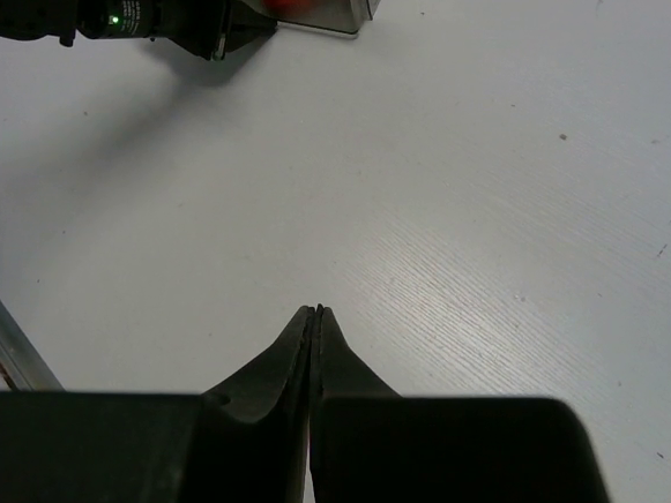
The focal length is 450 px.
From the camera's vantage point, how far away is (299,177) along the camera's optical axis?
1.484ft

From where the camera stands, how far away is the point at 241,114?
49.7 cm

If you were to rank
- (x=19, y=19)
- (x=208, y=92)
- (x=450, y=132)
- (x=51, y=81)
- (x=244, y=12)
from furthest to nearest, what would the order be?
(x=51, y=81), (x=208, y=92), (x=244, y=12), (x=450, y=132), (x=19, y=19)

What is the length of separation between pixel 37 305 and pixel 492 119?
0.494m

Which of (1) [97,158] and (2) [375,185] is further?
(1) [97,158]

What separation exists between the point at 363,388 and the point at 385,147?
1.268ft

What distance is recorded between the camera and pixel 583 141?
1.326 feet

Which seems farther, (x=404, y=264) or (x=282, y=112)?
(x=282, y=112)

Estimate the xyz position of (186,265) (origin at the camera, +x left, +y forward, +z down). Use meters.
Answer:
(0.146, 0.443, 0.014)

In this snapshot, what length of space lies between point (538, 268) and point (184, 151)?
14.79 inches

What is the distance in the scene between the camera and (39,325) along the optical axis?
1.488ft

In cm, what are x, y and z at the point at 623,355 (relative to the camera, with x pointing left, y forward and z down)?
(-21.7, 33.6, 7.9)

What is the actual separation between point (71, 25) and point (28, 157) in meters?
0.250

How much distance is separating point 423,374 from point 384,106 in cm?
26.6

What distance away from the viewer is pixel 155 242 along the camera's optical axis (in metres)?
0.460

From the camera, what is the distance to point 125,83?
0.554 metres

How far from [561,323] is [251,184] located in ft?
1.022

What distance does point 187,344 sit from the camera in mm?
413

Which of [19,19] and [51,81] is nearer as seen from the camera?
[19,19]

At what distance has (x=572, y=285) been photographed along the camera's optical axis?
362mm

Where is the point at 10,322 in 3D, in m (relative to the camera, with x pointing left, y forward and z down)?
(0.338, 0.464, 0.074)

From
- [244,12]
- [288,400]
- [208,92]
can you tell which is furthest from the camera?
[208,92]

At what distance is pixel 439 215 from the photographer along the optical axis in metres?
0.408
